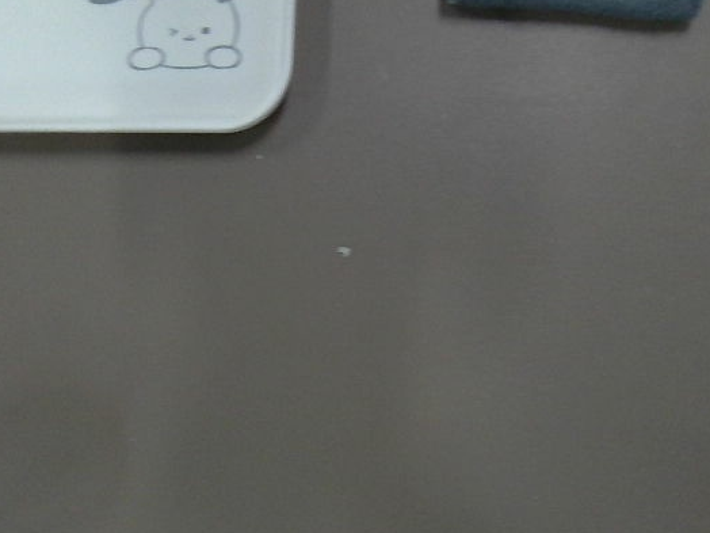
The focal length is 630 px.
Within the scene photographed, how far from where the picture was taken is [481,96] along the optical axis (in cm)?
31.5

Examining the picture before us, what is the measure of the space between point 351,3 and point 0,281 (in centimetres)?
23.5

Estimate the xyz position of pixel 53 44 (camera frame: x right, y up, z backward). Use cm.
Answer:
(-16.1, 11.9, -33.8)

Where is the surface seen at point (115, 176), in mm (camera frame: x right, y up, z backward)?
(-126, 47, -331)

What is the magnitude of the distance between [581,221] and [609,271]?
2.8 cm

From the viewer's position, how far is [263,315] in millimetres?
319

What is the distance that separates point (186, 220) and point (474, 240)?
0.148m

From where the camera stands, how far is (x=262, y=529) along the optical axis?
31.1 centimetres

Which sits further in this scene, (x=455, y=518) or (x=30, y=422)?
(x=30, y=422)

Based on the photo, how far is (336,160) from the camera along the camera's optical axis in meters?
0.320

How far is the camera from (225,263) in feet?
1.058

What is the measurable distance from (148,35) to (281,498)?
24.9 cm

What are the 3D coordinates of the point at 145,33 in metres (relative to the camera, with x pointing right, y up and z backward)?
(-0.110, 0.122, -0.333)

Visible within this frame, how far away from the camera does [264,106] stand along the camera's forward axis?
0.319 metres

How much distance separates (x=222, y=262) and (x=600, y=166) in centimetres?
19.4

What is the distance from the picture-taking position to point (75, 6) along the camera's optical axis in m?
0.339

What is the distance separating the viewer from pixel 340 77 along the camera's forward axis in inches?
12.70

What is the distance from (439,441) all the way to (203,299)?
0.139 metres

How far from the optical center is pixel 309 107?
1.060 feet

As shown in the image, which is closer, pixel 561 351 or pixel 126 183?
pixel 561 351
